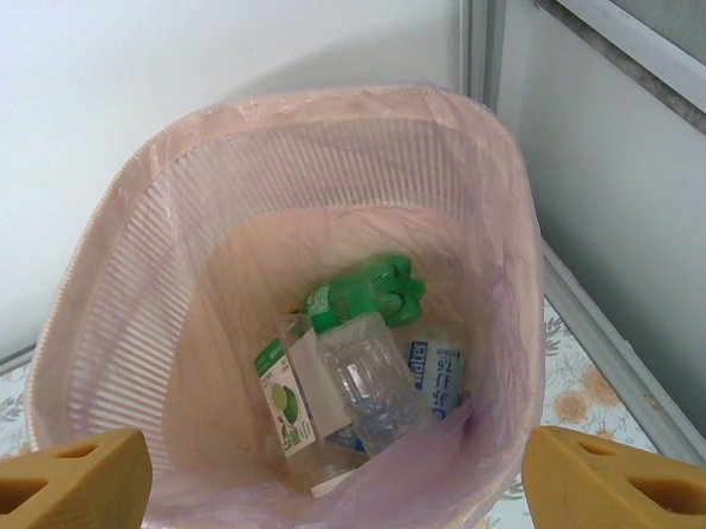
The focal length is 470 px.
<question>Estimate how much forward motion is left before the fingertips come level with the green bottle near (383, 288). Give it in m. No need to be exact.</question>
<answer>0.28 m from the fingertips.</answer>
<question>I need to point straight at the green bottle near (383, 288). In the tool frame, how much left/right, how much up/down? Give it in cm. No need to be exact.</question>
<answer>Move 4 cm right and 11 cm down.</answer>
